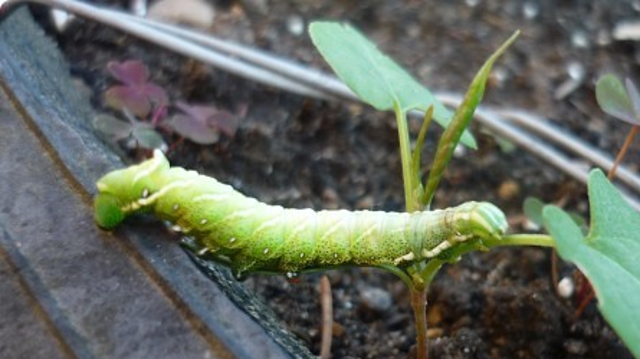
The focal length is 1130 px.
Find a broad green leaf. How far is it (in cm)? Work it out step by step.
Pixel: (376, 73)
Endpoints: (309, 26), (475, 145)
Apparent span = √((475 - 309)² + (145 - 26)²) = 204 px
Actual span ≈ 3.8 cm
Depth = focal length × actual span / apparent span = 1130 × 3.8 / 204 = 21.0 cm
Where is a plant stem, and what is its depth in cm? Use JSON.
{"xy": [420, 353], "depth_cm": 20.0}
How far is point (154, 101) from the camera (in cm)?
25.4
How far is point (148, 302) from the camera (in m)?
0.172
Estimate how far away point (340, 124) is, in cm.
28.3
